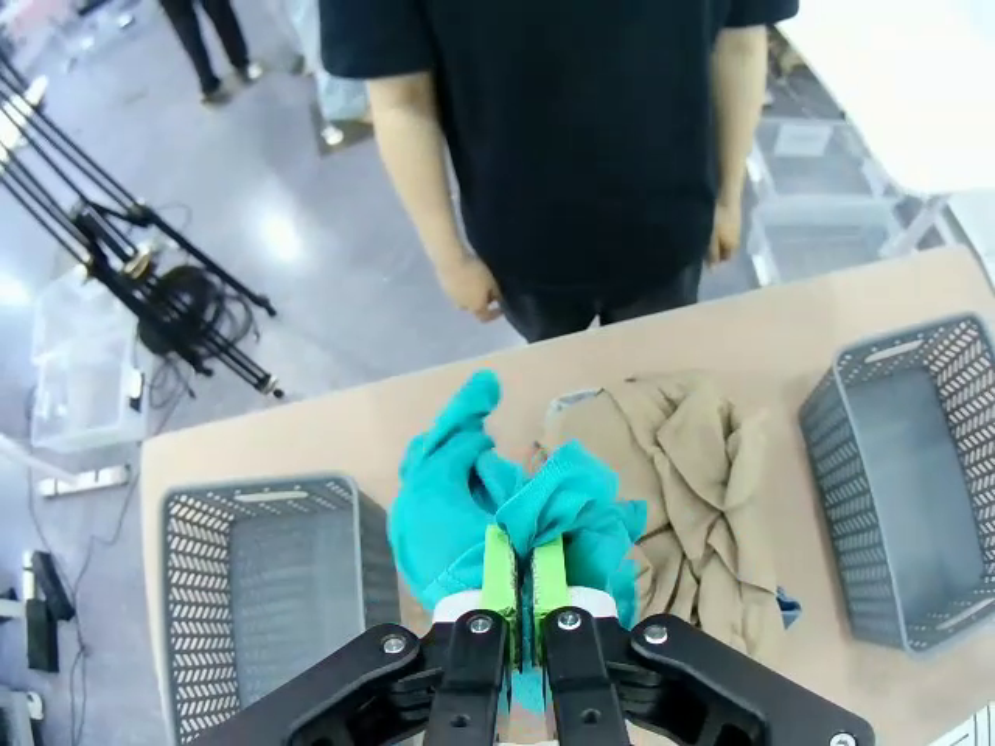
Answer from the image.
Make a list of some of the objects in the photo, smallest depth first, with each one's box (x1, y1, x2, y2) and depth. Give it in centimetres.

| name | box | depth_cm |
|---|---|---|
| beige cloth | [543, 375, 784, 661] | 44.4 |
| gray plastic basket | [801, 315, 995, 654] | 52.2 |
| gray plastic basket | [163, 476, 400, 743] | 56.8 |
| white table | [140, 249, 995, 746] | 58.9 |
| clear plastic box | [746, 199, 902, 286] | 158.6 |
| clear plastic box | [748, 118, 896, 202] | 166.4 |
| clear plastic box | [31, 331, 146, 454] | 176.9 |
| clear plastic box | [33, 266, 137, 364] | 186.1 |

